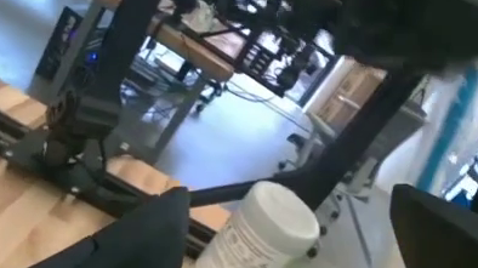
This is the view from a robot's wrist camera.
Prompt: How far am I from the white round container located at (269, 234), measured at the fingertips, in centimeters? Number only.
Response: 37.6

